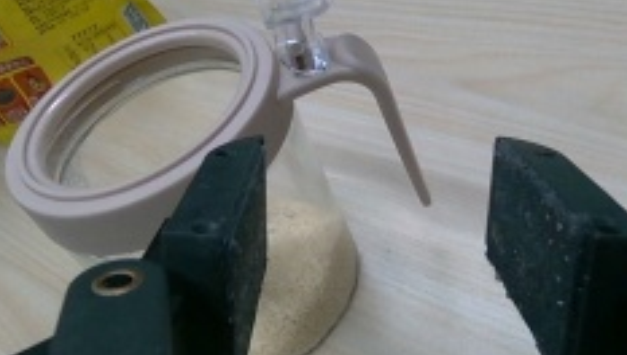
Judge whether point (614, 345) lies more than 4 cm away from the camera.
[a] Yes
[b] No
a
Pick the farther one: point (216, 227) or point (380, 100).
[a] point (216, 227)
[b] point (380, 100)
b
How far apart are point (614, 345) and point (216, 227) in real space, point to point?
[a] 5.3 cm
[b] 2.7 cm
a
What is the distance between the camera and point (439, 157)?
[a] 13.5 cm
[b] 4.2 cm
[c] 24.3 cm
[d] 7.5 cm
c
How much distance separates the camera from point (515, 310)?
[a] 27.4 cm
[b] 18.9 cm
[c] 57.3 cm
[d] 39.6 cm
b
